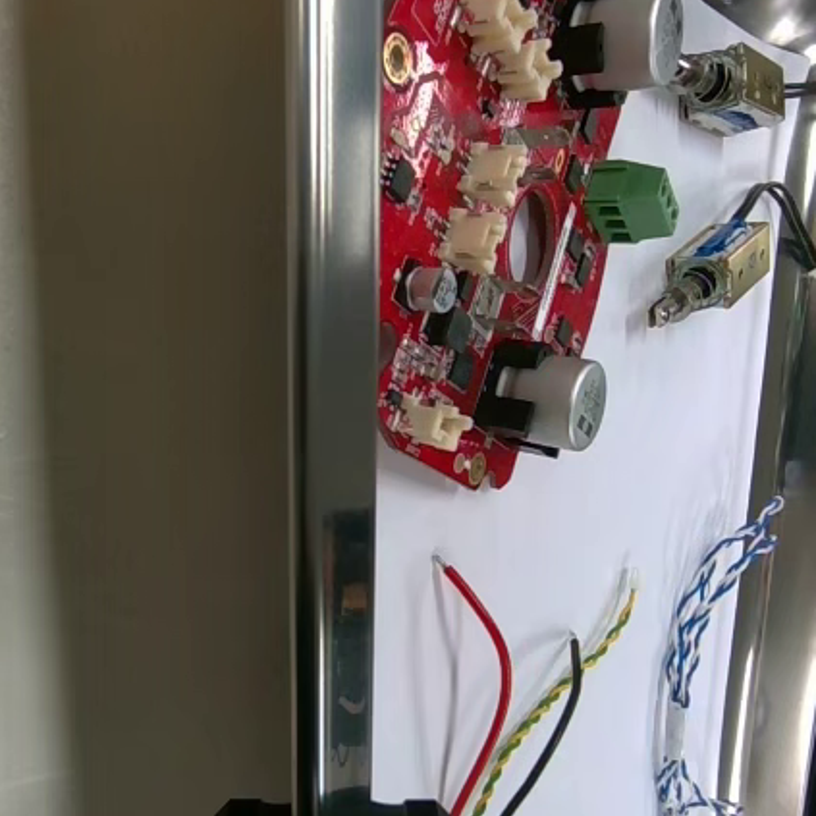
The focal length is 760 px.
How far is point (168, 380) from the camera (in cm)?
12.2
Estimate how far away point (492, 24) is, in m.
0.126
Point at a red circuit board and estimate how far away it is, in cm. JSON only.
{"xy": [450, 112], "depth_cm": 12.9}
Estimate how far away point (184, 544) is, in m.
0.130
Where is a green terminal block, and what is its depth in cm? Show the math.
Position in the image: (618, 203)
Edges: (628, 163), (634, 242)
Size in pixels = sqrt((634 - 628)**2 + (242 - 163)**2) = 79 px
Real size ~ 1.7 cm
Depth = focal length * real size / size in pixels = 760 * 1.7 / 79 = 16.4 cm
